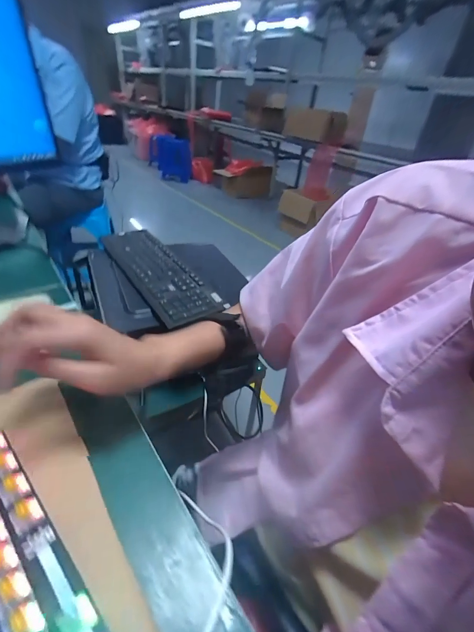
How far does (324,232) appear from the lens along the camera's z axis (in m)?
0.25

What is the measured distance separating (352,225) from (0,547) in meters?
0.31

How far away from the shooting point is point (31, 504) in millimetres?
201

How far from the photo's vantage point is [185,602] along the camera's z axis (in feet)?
0.60

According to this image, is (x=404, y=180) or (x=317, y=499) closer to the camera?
(x=404, y=180)

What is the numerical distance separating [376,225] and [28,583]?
0.30 m

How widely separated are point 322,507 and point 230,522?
0.22m

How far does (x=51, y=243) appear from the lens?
183.6 cm

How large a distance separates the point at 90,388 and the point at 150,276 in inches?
18.01

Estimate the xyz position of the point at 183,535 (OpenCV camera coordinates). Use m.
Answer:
(-0.038, 0.154, 0.211)

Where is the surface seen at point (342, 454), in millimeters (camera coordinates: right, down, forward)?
(80, 104, 227)

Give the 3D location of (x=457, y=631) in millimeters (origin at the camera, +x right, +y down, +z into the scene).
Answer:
(122, 175, 167)

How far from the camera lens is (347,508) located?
0.23 metres

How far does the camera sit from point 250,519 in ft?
1.19

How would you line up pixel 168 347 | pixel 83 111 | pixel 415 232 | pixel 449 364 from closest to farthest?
pixel 449 364, pixel 415 232, pixel 168 347, pixel 83 111

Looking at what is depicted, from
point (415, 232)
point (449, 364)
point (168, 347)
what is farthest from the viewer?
point (168, 347)

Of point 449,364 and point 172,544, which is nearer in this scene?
point 449,364

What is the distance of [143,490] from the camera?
0.23m

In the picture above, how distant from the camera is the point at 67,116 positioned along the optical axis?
1305 millimetres

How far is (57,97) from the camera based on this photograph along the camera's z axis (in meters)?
1.22

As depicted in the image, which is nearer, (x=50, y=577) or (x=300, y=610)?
(x=50, y=577)

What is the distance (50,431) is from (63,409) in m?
0.02

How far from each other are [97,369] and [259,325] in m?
0.18
